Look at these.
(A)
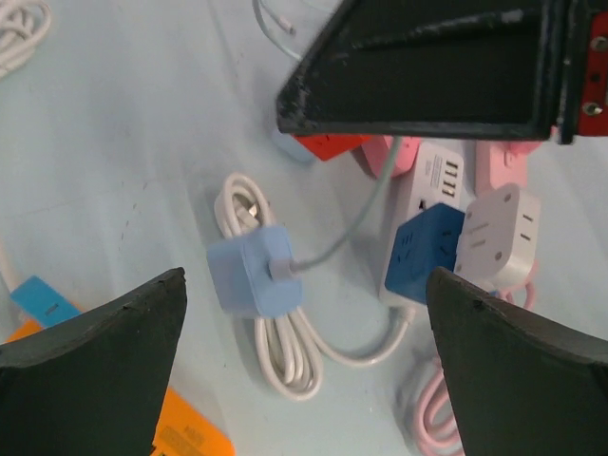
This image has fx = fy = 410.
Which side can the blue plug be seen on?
Right.
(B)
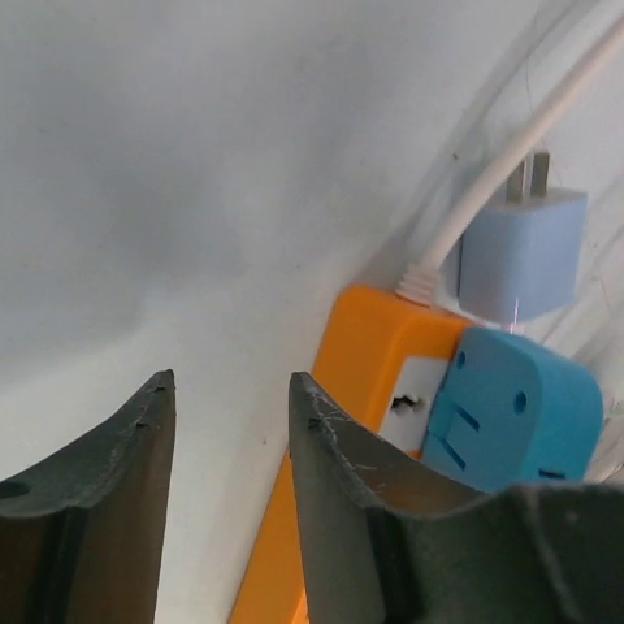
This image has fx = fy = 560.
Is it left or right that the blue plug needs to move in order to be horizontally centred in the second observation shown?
Left.
